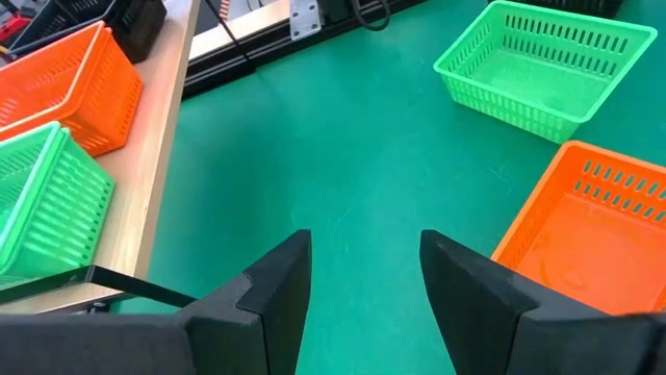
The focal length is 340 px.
Q: To get my fingers lined up with the black basket at (132, 17), which way and how far do I move sideways? Reply in plain English.
A: Roughly 9.4 inches to the left for the black basket at (132, 17).
Q: is the orange basket at (584, 243) left of the jaws
(yes/no)
A: No.
Q: In this wrist-cam shot, should you move up or down to point straight at the black basket at (132, 17)? Reply in plain English.
A: In the picture, up.
